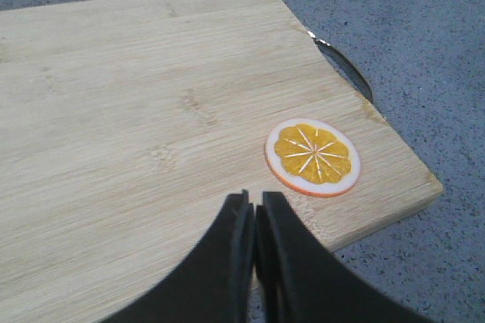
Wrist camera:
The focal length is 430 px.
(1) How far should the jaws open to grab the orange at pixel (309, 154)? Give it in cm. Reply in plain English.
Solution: It's about 5.8 centimetres across.
